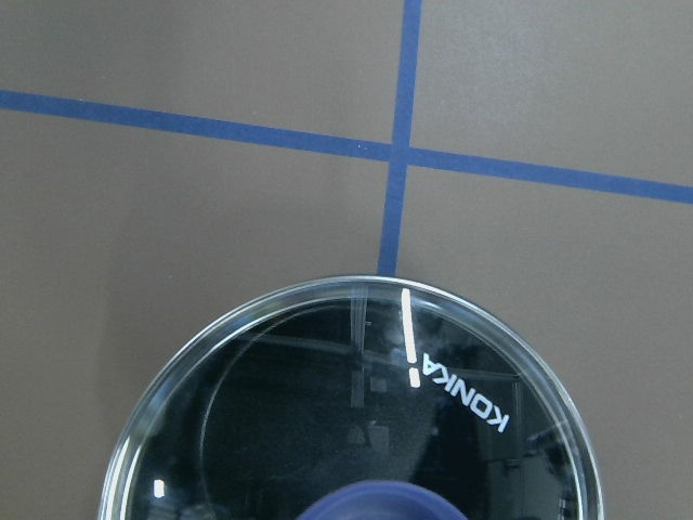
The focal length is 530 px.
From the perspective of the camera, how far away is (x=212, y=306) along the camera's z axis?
10.74 inches

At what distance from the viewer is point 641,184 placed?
0.301 m

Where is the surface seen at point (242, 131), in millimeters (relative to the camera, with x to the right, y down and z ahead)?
(-80, -69, 283)

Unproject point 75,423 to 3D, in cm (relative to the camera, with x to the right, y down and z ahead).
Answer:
(-15.7, 8.1, 26.2)

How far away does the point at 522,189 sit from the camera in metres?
0.294

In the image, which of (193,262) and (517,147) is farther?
(517,147)

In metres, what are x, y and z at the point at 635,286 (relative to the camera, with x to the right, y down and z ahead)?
(0.136, 0.015, 0.295)

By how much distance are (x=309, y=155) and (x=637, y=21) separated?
0.684 feet

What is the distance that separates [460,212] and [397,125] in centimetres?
5.9

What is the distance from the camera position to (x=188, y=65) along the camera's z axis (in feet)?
0.929

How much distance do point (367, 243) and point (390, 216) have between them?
0.063ft

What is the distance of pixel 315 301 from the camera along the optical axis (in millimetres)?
227

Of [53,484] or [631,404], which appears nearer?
[53,484]

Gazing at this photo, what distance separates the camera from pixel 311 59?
290 mm

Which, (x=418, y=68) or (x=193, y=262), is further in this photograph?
(x=418, y=68)

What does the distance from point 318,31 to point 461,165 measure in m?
0.108

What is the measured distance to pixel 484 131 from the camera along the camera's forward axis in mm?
295

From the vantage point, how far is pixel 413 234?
28.6 centimetres

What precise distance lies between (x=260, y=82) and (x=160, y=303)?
5.05 inches

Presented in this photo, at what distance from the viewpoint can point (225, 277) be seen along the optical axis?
27.5cm

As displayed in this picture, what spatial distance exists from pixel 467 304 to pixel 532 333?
0.078 meters
